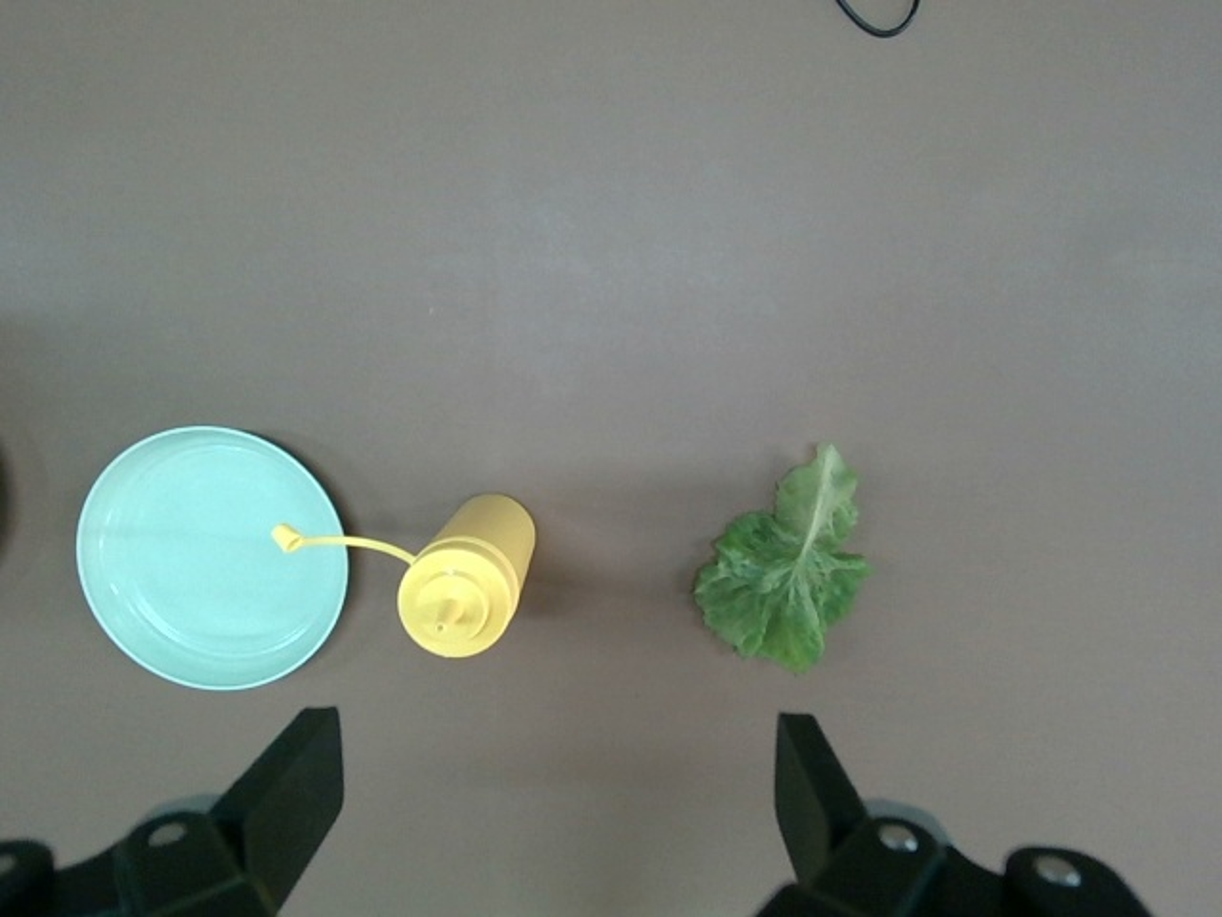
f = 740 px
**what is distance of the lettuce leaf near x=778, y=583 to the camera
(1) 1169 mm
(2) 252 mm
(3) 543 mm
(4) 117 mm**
3

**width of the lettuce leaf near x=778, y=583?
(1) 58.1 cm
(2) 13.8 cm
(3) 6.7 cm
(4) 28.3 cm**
2

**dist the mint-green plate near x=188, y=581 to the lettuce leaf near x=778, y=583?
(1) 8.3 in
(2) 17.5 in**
2

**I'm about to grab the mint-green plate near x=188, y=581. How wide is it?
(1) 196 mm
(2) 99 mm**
1

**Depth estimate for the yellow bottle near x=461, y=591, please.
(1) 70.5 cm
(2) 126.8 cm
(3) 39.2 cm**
3

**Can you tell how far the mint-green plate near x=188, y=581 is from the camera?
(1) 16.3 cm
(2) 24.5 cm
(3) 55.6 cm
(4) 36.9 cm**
3

